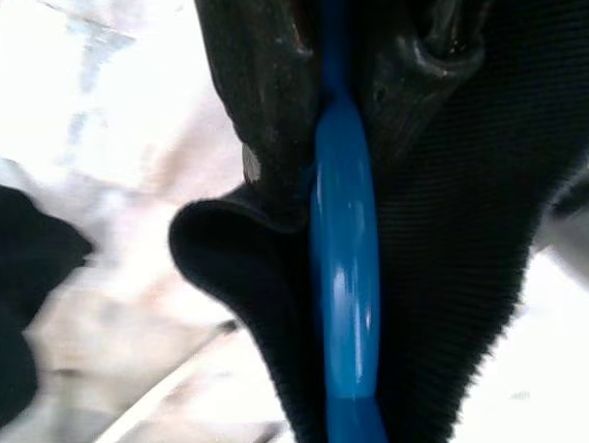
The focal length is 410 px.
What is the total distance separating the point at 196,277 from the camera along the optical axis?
0.278ft

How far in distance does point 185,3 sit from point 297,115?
0.778 meters

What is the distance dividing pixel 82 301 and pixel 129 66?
0.538 metres

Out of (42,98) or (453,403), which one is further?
(42,98)

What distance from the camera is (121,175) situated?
83.9cm

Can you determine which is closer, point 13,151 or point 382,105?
point 382,105

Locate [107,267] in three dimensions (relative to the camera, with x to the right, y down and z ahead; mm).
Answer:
(-413, 101, 909)

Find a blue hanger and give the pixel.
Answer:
[342,281]

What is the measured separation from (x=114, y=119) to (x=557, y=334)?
1.008 meters

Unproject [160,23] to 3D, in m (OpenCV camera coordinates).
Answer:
(-0.241, -0.356, 0.735)

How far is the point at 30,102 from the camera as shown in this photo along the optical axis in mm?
807

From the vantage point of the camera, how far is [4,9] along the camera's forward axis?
75.2 centimetres

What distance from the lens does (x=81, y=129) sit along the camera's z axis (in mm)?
816

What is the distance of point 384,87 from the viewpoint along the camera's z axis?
0.060 metres

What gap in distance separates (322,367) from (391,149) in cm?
4.2

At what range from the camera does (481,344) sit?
7.4 centimetres

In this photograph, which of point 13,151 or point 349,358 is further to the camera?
point 13,151

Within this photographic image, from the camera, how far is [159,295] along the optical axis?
91.6 cm
